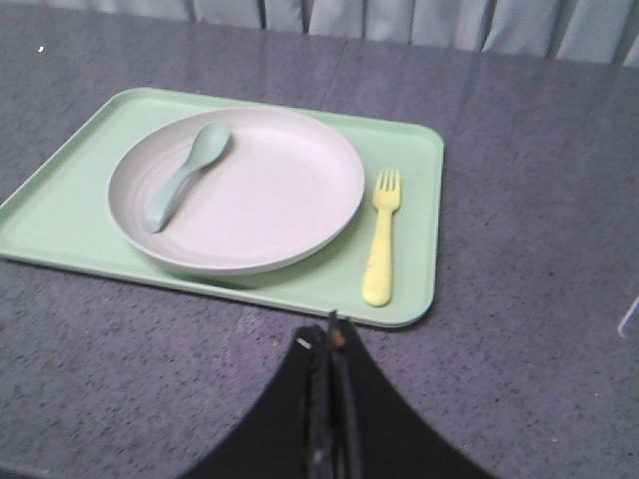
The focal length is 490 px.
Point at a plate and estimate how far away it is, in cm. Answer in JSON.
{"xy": [285, 189], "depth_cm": 47.1}
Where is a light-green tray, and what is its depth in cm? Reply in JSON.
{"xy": [56, 225], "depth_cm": 43.2}
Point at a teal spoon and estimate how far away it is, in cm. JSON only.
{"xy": [212, 140], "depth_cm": 49.8}
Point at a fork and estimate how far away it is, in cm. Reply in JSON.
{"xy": [386, 197], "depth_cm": 46.0}
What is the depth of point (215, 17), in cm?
75.8
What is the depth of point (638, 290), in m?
0.391
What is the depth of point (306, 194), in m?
0.466
